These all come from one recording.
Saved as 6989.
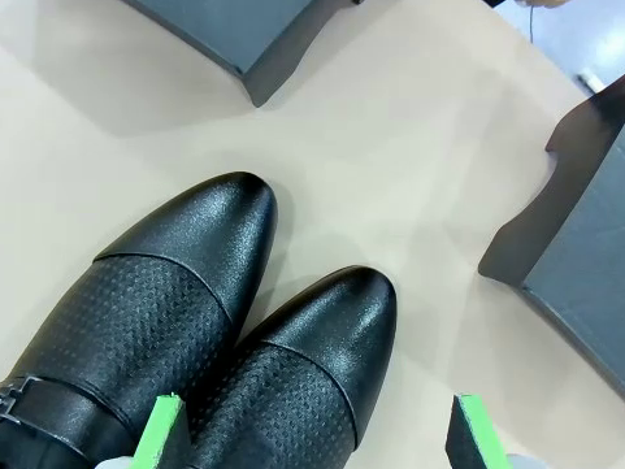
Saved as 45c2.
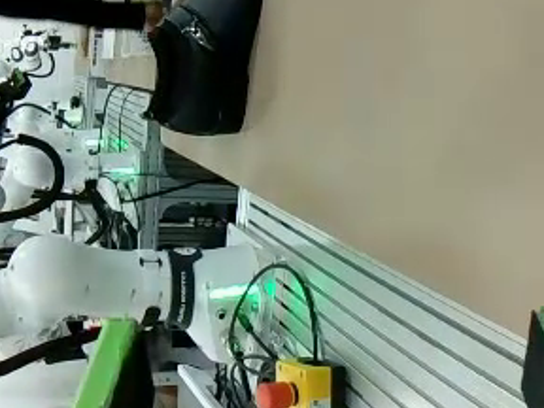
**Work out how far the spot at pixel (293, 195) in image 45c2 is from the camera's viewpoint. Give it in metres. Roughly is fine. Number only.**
0.65

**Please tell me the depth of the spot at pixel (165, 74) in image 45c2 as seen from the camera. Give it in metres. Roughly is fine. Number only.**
0.79

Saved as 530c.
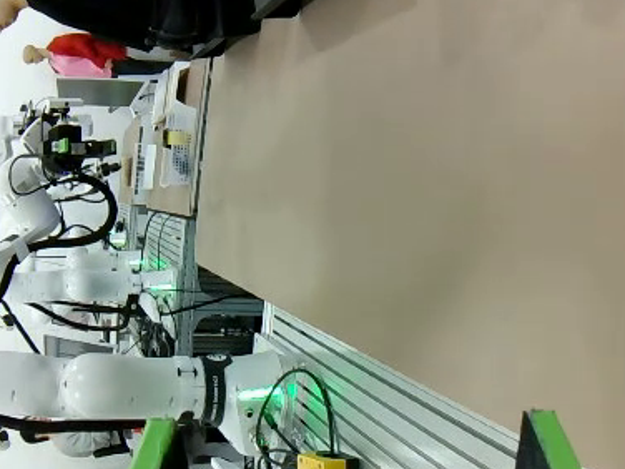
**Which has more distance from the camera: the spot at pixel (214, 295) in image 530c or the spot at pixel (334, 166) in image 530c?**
spot at pixel (214, 295) in image 530c

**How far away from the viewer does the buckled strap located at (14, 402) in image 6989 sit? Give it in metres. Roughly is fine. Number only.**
0.16

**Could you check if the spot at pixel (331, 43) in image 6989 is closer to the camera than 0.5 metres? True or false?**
true

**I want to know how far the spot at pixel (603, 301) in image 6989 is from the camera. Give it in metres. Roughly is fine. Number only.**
0.22

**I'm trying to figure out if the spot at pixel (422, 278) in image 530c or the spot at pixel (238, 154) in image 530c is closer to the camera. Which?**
spot at pixel (422, 278) in image 530c

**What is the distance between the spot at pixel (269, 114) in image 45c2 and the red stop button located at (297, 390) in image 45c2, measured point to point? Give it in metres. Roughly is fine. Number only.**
0.34

